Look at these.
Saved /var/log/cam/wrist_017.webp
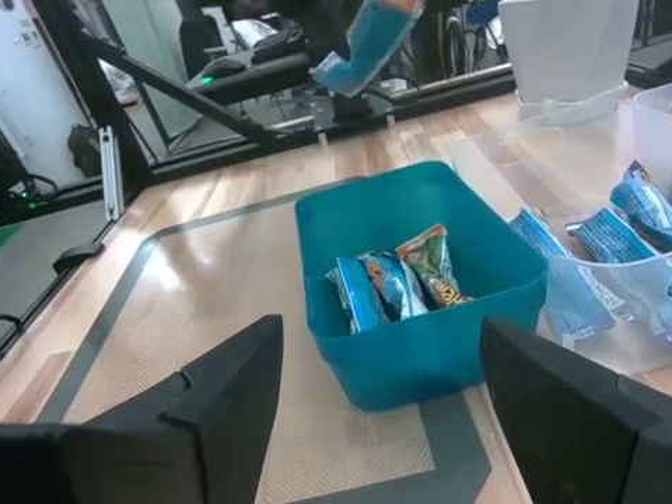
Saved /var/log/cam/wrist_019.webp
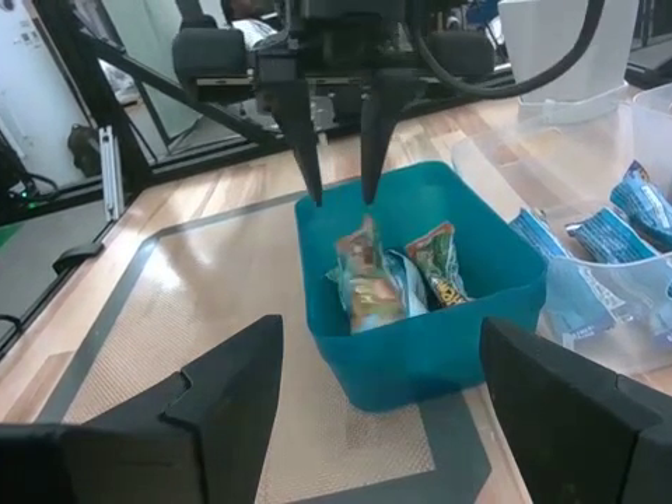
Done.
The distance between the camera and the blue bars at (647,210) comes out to 12.0 in.
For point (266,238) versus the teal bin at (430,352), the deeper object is point (266,238).
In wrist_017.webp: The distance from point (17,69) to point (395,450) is 133.8 in.
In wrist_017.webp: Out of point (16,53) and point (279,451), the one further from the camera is point (16,53).
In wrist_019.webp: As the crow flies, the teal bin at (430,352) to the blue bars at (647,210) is 7.6 in.
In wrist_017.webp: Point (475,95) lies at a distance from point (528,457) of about 27.3 in.
